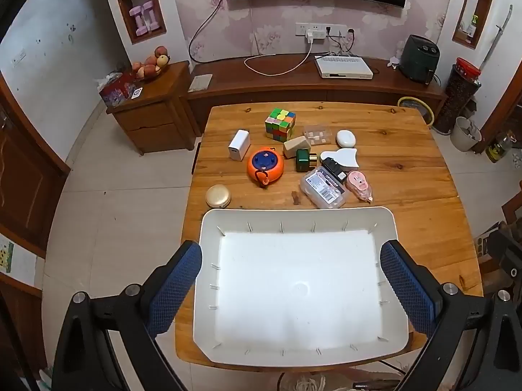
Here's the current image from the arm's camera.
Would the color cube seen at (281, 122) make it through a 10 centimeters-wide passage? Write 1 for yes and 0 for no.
1
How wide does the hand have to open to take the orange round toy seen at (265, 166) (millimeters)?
Somewhere near 79 millimeters.
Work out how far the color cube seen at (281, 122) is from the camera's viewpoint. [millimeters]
Close to 533 millimeters.
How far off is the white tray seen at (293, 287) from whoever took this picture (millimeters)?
The camera is 387 millimeters from the white tray seen at (293, 287).
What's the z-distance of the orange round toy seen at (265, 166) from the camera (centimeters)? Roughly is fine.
Around 49 centimeters.
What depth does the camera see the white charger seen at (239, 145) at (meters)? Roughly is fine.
Roughly 0.51 meters from the viewpoint.
